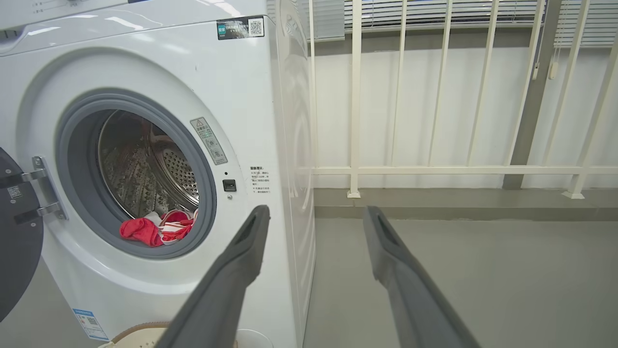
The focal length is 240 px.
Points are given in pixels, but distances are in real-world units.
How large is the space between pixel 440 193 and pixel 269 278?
1243 mm

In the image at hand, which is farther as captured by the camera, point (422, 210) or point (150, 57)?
point (422, 210)

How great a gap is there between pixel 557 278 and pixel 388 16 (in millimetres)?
1271

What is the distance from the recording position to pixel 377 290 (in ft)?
2.60

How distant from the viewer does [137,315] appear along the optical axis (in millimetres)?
564

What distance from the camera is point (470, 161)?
1.23 metres

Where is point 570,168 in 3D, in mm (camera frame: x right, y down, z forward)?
(1311, -114, 1111)

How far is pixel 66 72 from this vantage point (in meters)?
0.39

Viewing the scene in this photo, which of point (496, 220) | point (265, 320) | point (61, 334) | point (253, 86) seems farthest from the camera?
point (496, 220)

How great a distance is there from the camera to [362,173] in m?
1.33

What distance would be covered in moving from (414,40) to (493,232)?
99.0 cm

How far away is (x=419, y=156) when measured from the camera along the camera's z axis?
1.32 m

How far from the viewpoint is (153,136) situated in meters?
0.80

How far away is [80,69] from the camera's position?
0.38 meters

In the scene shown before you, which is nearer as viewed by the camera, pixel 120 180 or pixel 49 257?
pixel 49 257

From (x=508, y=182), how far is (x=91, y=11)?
6.010 ft

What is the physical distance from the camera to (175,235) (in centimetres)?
52.1

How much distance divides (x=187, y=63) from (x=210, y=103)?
6.3 cm

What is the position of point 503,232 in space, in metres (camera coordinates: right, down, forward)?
(0.910, 0.186, 1.066)

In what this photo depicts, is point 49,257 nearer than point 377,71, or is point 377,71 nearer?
point 49,257

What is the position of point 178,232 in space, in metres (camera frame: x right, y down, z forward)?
(-0.281, 0.089, 0.518)

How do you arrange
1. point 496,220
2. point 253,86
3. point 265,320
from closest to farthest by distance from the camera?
point 253,86, point 265,320, point 496,220

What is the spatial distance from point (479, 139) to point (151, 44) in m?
1.48
